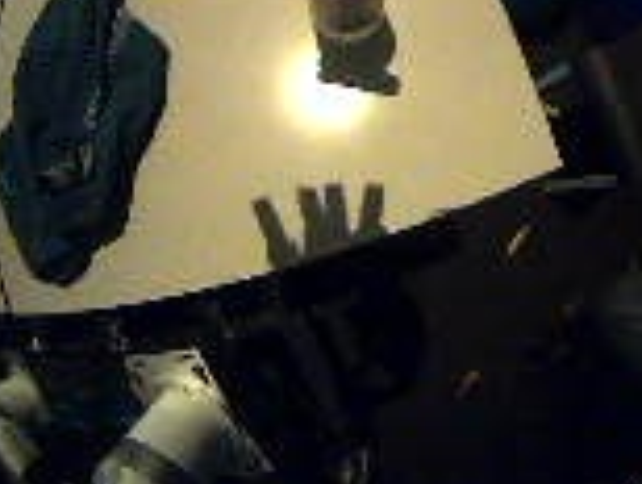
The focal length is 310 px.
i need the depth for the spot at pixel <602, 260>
Somewhere near 104.0 cm.
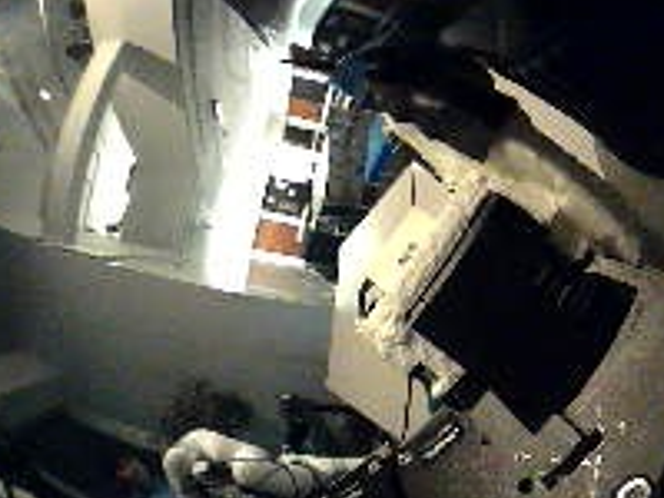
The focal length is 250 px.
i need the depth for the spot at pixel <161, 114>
Somewhere near 290.7 cm.
